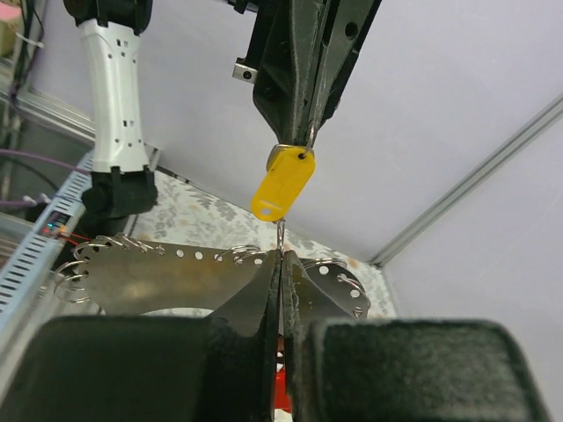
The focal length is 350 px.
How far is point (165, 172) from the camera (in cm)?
81.9
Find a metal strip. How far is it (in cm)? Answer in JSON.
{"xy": [522, 136], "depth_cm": 83.6}
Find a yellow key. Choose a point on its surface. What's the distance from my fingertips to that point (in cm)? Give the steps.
Where the fingertips would meet: pixel (282, 258), depth ≈ 14.9 cm
Yellow key: pixel (290, 166), depth ≈ 17.7 cm
Forward = object depth − fingertip depth = 17.7 − 14.9 = 2.8 cm
Right of the fingertips ≈ 0.4 cm
Down from the fingertips ≈ -4.3 cm
Total distance = √(forward² + right² + down²) = √(2.8² + 0.4² + (-4.3)²) = 5.1 cm
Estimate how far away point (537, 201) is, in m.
0.764
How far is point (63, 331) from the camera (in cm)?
3.4
